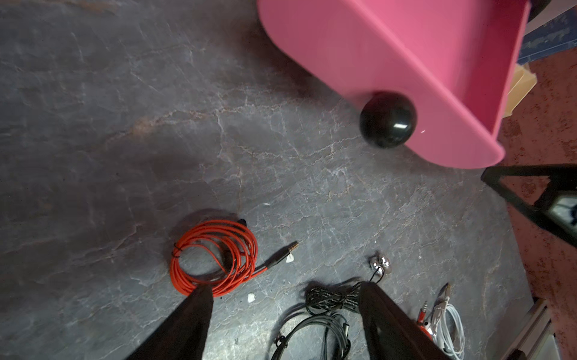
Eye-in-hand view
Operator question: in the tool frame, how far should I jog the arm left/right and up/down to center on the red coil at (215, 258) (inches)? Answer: Move 2.3 inches left and 1.8 inches down.
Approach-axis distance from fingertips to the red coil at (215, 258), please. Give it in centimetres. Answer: 6.1 centimetres along the approach axis.
